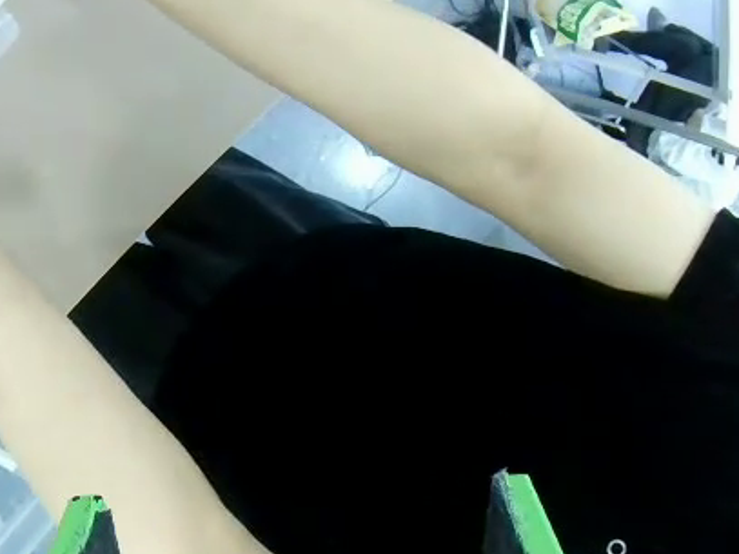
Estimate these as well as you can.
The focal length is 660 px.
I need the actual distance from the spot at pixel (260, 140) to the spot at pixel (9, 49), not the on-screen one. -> 133.1cm
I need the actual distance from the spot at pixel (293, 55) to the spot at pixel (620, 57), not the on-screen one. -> 269.7cm
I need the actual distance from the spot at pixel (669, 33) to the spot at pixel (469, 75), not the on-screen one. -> 301.0cm
